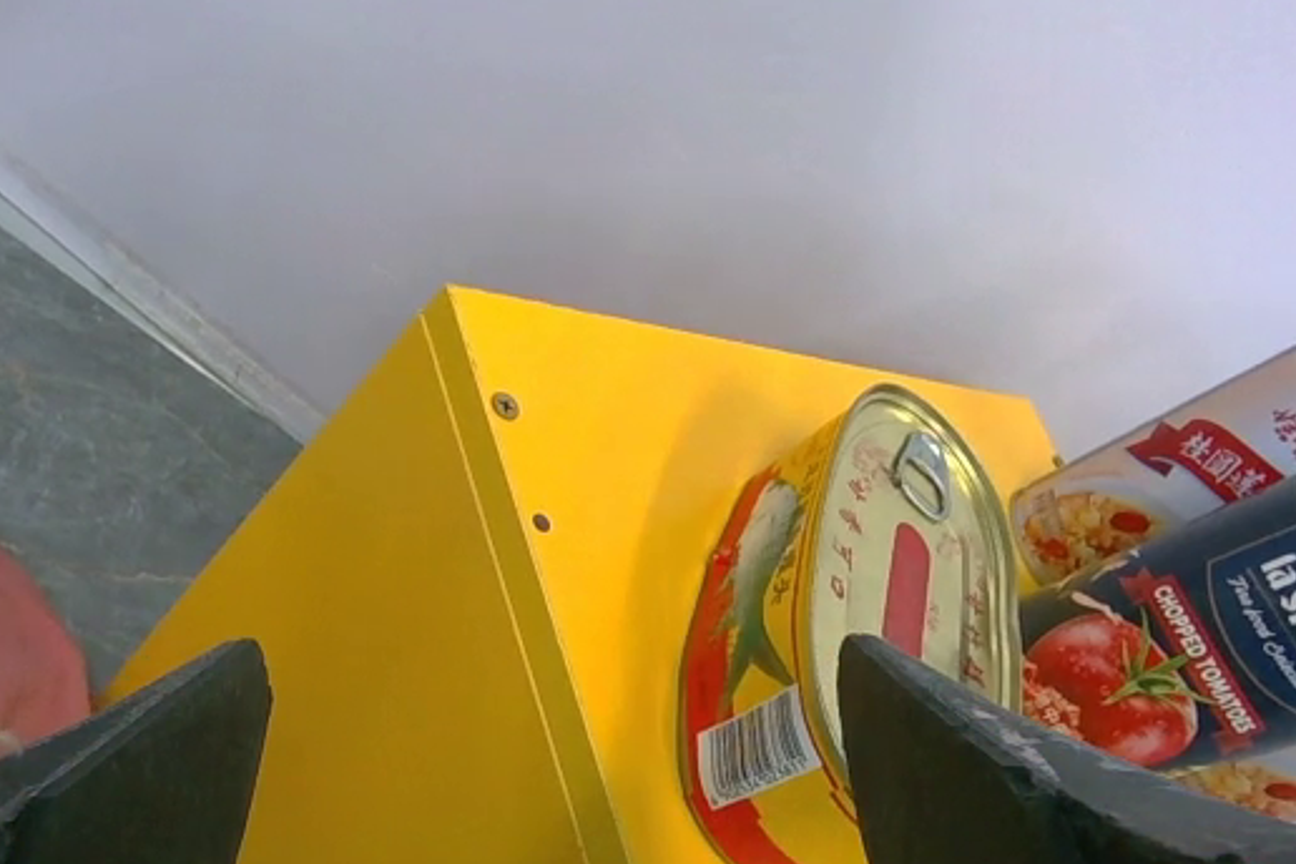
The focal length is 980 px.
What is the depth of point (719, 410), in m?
0.302
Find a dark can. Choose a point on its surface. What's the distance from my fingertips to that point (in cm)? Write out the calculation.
Where the fingertips would meet: at (547, 660), depth ≈ 14.9 cm
Dark can: at (1196, 649), depth ≈ 28.1 cm
Ahead = object depth − fingertip depth = 28.1 − 14.9 = 13.2 cm
Right of the fingertips ≈ 18.6 cm
Down from the fingertips ≈ 1.4 cm
Total distance = √(ahead² + right² + down²) = √(13.2² + 18.6² + 1.4²) = 22.9 cm
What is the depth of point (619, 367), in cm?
27.9
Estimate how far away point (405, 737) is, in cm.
26.5
